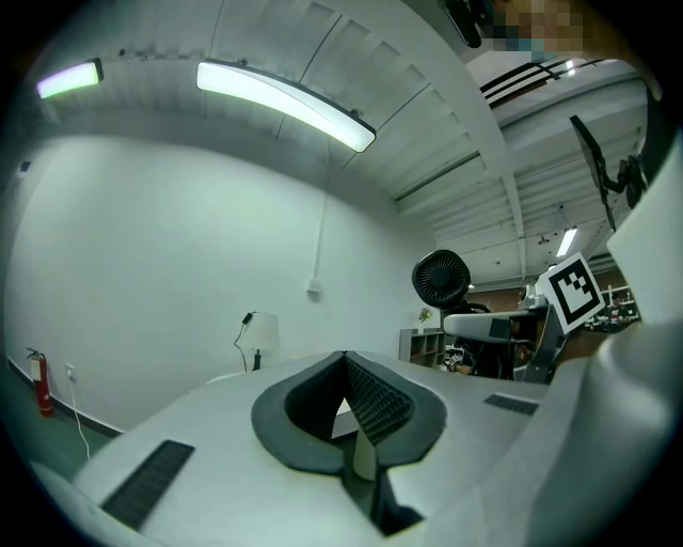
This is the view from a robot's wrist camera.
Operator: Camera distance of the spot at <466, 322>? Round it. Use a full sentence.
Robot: From where the picture was taken, the spot at <466, 322> is about 0.14 m away.
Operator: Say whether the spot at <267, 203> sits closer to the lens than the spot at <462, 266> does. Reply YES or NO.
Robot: NO
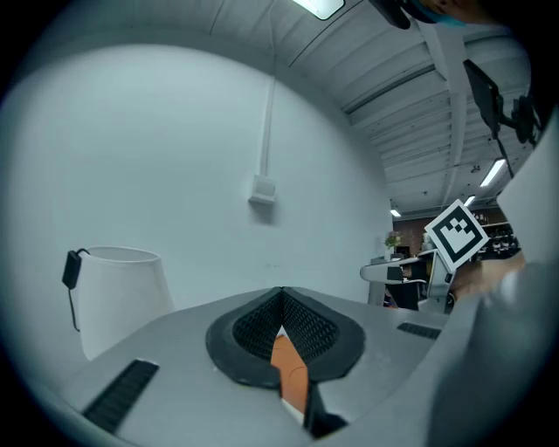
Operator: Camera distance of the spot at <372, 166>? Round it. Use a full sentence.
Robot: From where the picture was taken, the spot at <372, 166> is about 1.28 m away.
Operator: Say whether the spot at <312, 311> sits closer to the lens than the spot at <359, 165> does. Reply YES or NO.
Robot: YES
